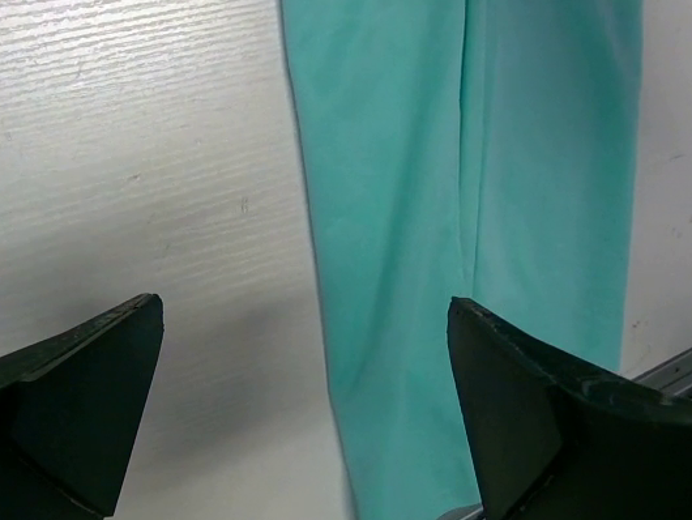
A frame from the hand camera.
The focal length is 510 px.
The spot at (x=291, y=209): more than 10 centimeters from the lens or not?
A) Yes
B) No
A
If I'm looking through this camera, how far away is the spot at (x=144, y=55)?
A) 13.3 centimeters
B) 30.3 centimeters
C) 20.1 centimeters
C
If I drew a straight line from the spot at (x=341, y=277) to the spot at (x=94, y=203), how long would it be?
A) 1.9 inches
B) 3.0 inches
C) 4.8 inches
C
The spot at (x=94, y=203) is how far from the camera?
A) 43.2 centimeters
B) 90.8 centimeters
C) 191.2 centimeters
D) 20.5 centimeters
D
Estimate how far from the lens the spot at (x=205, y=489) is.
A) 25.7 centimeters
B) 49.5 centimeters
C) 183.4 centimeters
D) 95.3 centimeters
A
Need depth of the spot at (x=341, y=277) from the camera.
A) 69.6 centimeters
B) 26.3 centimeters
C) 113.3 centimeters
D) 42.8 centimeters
B
